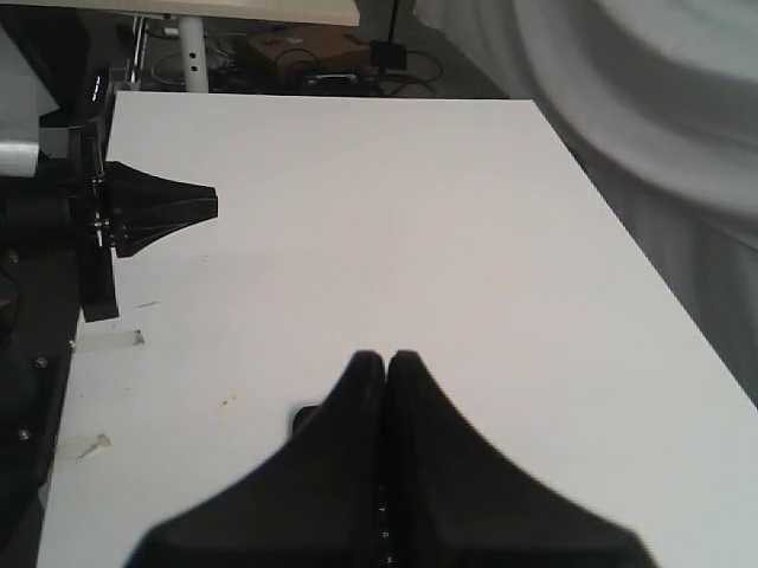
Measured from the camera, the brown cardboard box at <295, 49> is 89.5 inches away.
